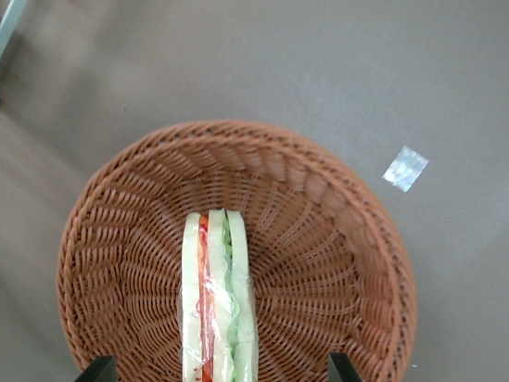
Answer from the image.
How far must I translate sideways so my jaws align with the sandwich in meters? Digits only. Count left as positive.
+0.008

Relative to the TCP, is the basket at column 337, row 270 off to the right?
Yes.

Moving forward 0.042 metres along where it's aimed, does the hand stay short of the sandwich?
Yes.

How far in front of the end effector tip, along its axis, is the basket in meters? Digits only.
0.147

